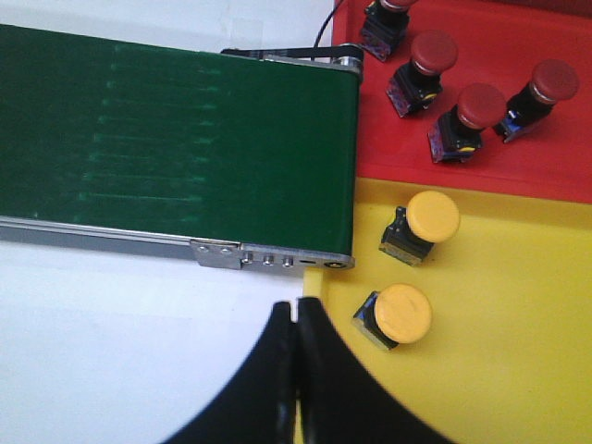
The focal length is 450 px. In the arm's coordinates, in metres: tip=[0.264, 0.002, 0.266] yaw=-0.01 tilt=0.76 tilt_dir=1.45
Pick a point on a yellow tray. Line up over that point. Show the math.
Yellow tray: at (498, 374)
Where the gripper would land: (273, 380)
Offset right in the picture ≈ 0.176 m
Offset up in the picture ≈ 0.003 m
Picture right, in the arm's axes = (cos(yaw), sin(yaw)) = (cos(-0.01), sin(-0.01)) = (1.000, -0.010)
Picture up, in the arm's axes = (-sin(yaw), cos(yaw)) = (0.010, 1.000)
Move = offset right × picture right + offset up × picture up = 0.176 × (1.000, -0.010) + 0.003 × (0.010, 1.000) = (0.176, 0.001) m
New position = tip + move = (0.264, 0.002) + (0.176, 0.001) = (0.440, 0.003) m
Distance to move = √(0.176² + 0.001²) = 0.176 m
Lined up before moving (within 0.02 m)? 0.176 ≥ 0.02, so no
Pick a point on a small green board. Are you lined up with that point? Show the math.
Small green board: at (153, 143)
Where the gripper would land: (273, 380)
Offset right in the picture ≈ -0.088 m
Offset up in the picture ≈ 0.156 m
Picture right, in the arm's axes = (cos(yaw), sin(yaw)) = (cos(-0.01), sin(-0.01)) = (1.000, -0.010)
Picture up, in the arm's axes = (-sin(yaw), cos(yaw)) = (0.010, 1.000)
Move = offset right × picture right + offset up × picture up = -0.088 × (1.000, -0.010) + 0.156 × (0.010, 1.000) = (-0.086, 0.157) m
New position = tip + move = (0.264, 0.002) + (-0.086, 0.157) = (0.178, 0.159) m
Distance to move = √((-0.086)² + 0.157²) = 0.179 m
Lined up (within 0.02 m)? 0.179 ≥ 0.02, so no
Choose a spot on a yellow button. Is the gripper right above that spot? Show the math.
Yellow button: at (432, 213)
Where the gripper would land: (273, 380)
Offset right in the picture ≈ 0.109 m
Offset up in the picture ≈ 0.105 m
Picture right, in the arm's axes = (cos(yaw), sin(yaw)) = (cos(-0.01), sin(-0.01)) = (1.000, -0.010)
Picture up, in the arm's axes = (-sin(yaw), cos(yaw)) = (0.010, 1.000)
Move = offset right × picture right + offset up × picture up = 0.109 × (1.000, -0.010) + 0.105 × (0.010, 1.000) = (0.110, 0.104) m
New position = tip + move = (0.264, 0.002) + (0.110, 0.104) = (0.374, 0.106) m
Distance to move = √(0.110² + 0.104²) = 0.151 m
Lined up (within 0.02 m)? 0.151 ≥ 0.02, so no
